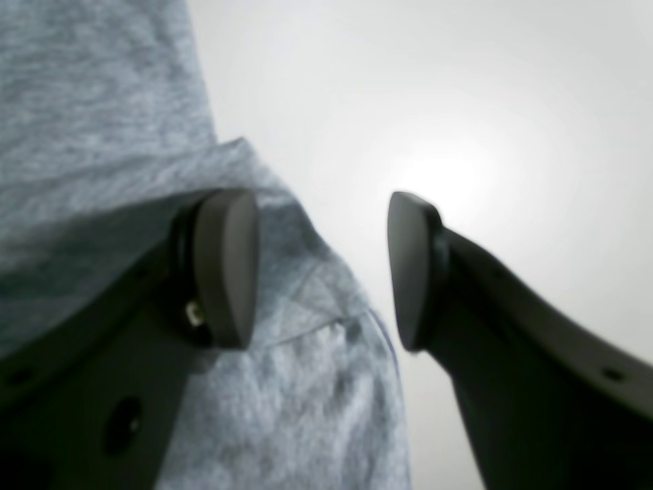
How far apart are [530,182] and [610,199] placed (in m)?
0.057

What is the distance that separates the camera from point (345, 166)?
0.145 m

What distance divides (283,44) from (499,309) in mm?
116

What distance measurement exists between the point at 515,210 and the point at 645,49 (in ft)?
0.403

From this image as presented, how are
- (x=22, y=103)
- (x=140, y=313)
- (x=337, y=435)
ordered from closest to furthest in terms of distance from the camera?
(x=140, y=313) → (x=22, y=103) → (x=337, y=435)

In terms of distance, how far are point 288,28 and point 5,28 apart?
8.7 centimetres

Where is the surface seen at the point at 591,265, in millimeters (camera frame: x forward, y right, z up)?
(196, 139, -11)

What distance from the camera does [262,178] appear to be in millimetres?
133

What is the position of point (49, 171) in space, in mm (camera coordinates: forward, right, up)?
(114, -86, 23)

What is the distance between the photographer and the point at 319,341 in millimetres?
146

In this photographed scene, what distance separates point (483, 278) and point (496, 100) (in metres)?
0.123

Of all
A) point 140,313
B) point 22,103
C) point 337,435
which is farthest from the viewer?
point 337,435

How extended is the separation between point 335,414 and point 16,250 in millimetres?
123

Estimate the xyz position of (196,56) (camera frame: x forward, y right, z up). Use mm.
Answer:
(125, -44, 63)

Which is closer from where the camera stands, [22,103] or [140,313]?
[140,313]

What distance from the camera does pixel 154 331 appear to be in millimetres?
77

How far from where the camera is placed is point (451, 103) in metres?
0.159

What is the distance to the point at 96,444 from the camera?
0.061m

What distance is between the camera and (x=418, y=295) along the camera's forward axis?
0.092 m

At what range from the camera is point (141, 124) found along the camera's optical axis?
122mm

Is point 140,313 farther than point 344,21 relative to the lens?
No

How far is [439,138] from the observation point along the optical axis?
15.8 cm

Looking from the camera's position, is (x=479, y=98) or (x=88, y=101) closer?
(x=88, y=101)
